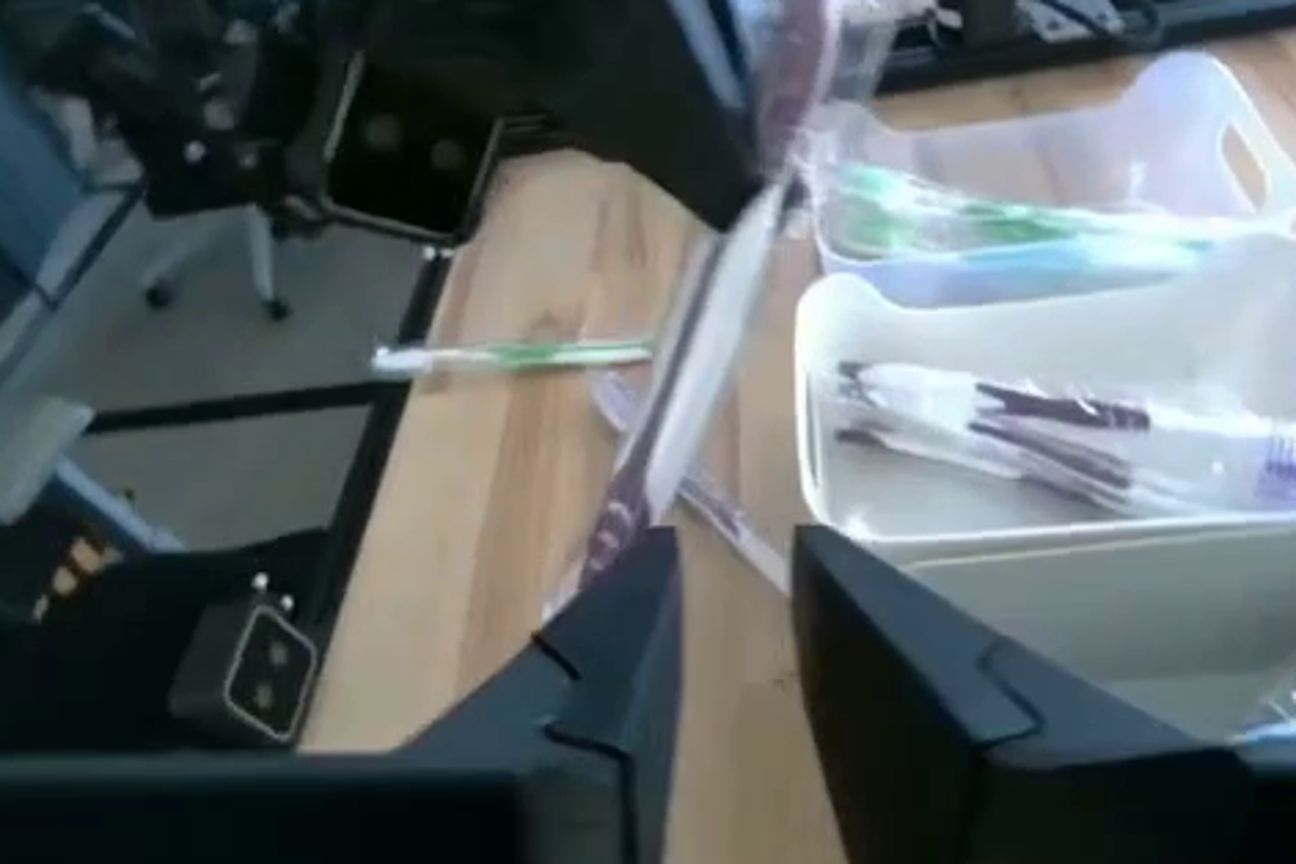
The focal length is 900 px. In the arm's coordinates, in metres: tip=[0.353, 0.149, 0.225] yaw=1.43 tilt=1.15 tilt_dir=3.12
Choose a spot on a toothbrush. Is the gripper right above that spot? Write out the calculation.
Toothbrush: pixel (403, 361)
Spot straight below the gripper: below the image
Gap right in the image ≈ -0.223 m
Gap up in the image ≈ 0.322 m
Image right, in the arm's axes = (cos(yaw), sin(yaw)) = (cos(1.43), sin(1.43)) = (0.140, 0.990)
Image up, in the arm's axes = (-sin(yaw), cos(yaw)) = (-0.990, 0.140)
Move = gap right × image right + gap up × image up = -0.223 × (0.140, 0.990) + 0.322 × (-0.990, 0.140) = (-0.350, -0.176) m
New position = tip + move = (0.353, 0.149) + (-0.350, -0.176) = (0.003, -0.027) m
Distance to move = √((-0.350)² + (-0.176)²) = 0.392 m
Lined up (within 0.02 m)? 0.392 ≥ 0.02, so no
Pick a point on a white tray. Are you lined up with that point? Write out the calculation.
White tray: pixel (1214, 328)
Spot straight below the gripper: below the image
Gap right in the image ≈ 0.170 m
Gap up in the image ≈ 0.223 m
Image right, in the arm's axes = (cos(yaw), sin(yaw)) = (cos(1.43), sin(1.43)) = (0.140, 0.990)
Image up, in the arm's axes = (-sin(yaw), cos(yaw)) = (-0.990, 0.140)
Move = gap right × image right + gap up × image up = 0.170 × (0.140, 0.990) + 0.223 × (-0.990, 0.140) = (-0.197, 0.200) m
New position = tip + move = (0.353, 0.149) + (-0.197, 0.200) = (0.156, 0.349) m
Distance to move = √((-0.197)² + 0.200²) = 0.281 m
Lined up (within 0.02 m)? 0.281 ≥ 0.02, so no
